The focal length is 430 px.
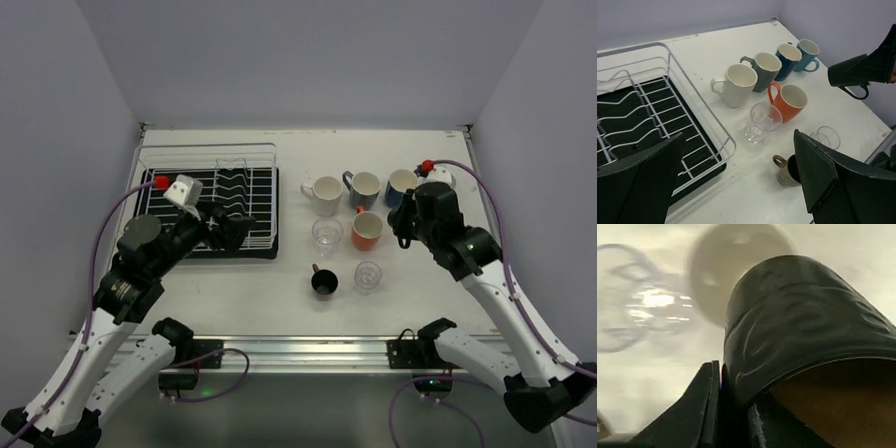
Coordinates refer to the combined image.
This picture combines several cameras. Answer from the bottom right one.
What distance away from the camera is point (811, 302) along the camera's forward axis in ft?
0.405

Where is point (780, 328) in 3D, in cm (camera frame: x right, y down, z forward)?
(0.9, -0.2, 11.4)

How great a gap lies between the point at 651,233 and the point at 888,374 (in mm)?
320

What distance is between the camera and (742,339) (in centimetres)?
12.0

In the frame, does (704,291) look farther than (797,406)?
Yes

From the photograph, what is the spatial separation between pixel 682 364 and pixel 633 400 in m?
0.061

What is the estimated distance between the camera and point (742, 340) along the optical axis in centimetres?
12.0

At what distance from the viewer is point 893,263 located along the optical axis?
352 mm

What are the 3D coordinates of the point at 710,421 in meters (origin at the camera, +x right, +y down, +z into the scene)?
(-0.008, 0.018, 0.090)

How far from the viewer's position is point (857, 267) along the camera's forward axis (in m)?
0.358

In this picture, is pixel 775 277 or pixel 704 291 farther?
pixel 704 291

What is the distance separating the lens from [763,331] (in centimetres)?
11.7

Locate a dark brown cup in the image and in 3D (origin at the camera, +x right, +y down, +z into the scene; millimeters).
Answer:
[835, 354], at (20, 4, 99)

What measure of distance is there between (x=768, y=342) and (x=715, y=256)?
209mm

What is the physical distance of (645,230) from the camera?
0.403 meters

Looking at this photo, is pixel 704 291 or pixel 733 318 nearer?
pixel 733 318

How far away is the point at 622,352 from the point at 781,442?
0.350m

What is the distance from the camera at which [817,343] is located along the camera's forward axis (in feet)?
0.341
